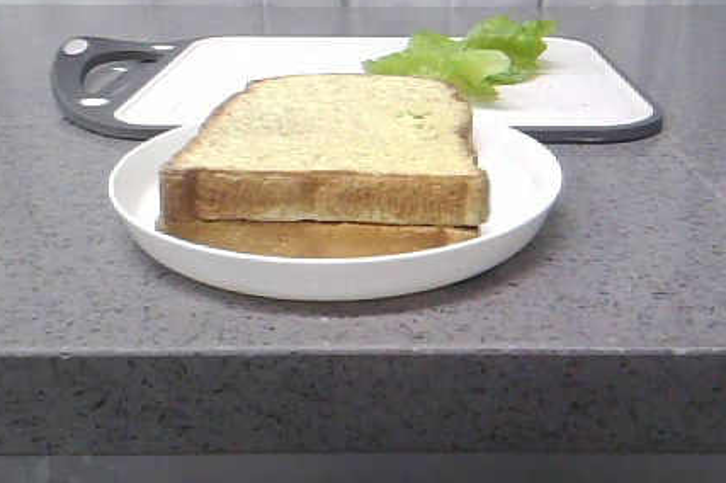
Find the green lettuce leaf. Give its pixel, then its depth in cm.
(507, 50), 53.4 cm
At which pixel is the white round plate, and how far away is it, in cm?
(519, 176), 37.5 cm
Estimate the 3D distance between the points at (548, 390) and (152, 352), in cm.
12.5
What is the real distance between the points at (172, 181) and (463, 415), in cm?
12.6
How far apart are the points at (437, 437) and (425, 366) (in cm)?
2.7
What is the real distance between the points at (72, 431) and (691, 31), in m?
0.766
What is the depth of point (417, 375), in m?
0.263
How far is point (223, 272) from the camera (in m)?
0.276
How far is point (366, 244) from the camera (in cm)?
29.4
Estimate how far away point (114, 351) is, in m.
0.260
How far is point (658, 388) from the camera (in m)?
0.265
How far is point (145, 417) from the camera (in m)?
0.268
